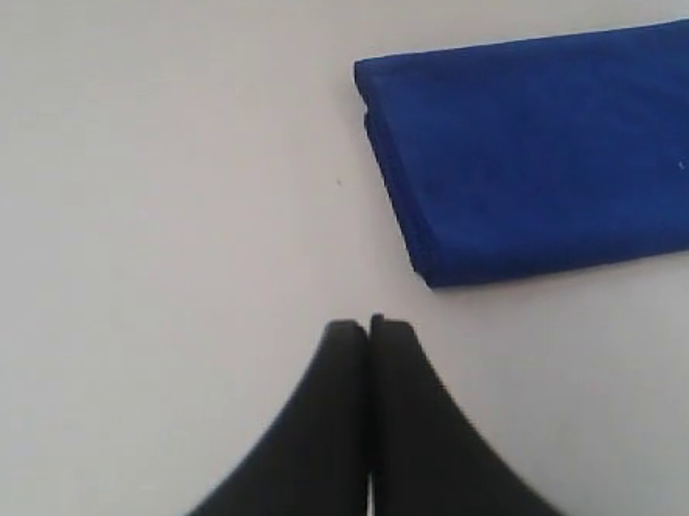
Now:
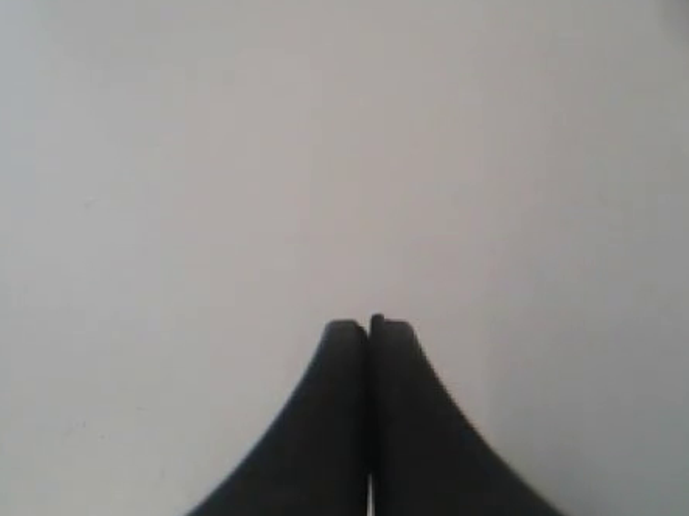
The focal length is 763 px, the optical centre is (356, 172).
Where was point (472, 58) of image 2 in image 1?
[234, 330]
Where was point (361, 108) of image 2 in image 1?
[150, 397]
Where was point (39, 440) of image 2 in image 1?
out of view
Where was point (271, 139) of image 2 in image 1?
[79, 443]
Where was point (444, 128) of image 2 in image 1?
[216, 406]
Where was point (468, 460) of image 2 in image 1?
on the gripper
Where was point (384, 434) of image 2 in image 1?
on the gripper
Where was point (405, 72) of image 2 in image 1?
[183, 353]
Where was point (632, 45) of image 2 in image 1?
[352, 300]
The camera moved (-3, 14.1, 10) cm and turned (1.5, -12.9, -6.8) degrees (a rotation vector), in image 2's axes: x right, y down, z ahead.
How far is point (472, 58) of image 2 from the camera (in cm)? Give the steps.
In image 1: (234, 330)
Lens distortion: small
Without the rotation = (234, 330) rotated by (-1.5, 12.9, 6.8) degrees = (387, 343)
Disparity in y = 343 − 58 = 285 px
Pixels from centre = 343 − 172 = 171 px
Depth = (focal length × move down − pixels from centre × move ahead) ÷ disparity = (763 × 14.1 − 171 × 10) ÷ 285 = (10758.3 − 1710) ÷ 285 = 9048.3 ÷ 285 = 31.7 cm
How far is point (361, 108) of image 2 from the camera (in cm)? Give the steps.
In image 1: (150, 397)
Lens distortion: small
Without the rotation = (150, 397) rotated by (-1.5, 12.9, 6.8) degrees = (300, 395)
Disparity in y = 395 − 108 = 287 px
Pixels from centre = 395 − 172 = 223 px
Depth = (focal length × move down − pixels from centre × move ahead) ÷ disparity = (763 × 14.1 − 223 × 10) ÷ 287 = (10758.3 − 2230) ÷ 287 = 8528.3 ÷ 287 = 29.7 cm
